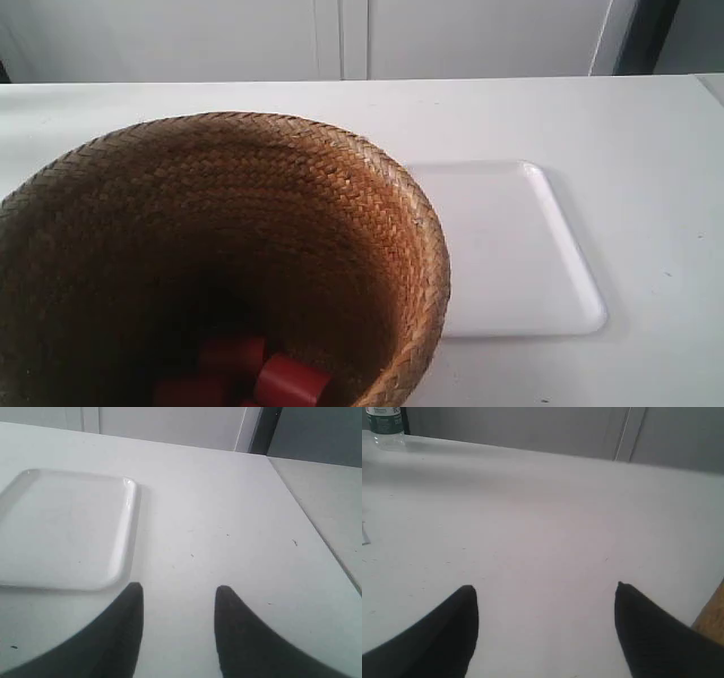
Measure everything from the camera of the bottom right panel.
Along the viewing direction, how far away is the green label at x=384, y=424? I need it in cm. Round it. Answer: The camera is 58 centimetres from the green label at x=384, y=424.
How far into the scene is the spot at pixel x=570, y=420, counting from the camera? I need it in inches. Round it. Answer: The camera is 36 inches from the spot at pixel x=570, y=420.
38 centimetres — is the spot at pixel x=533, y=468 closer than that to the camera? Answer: No
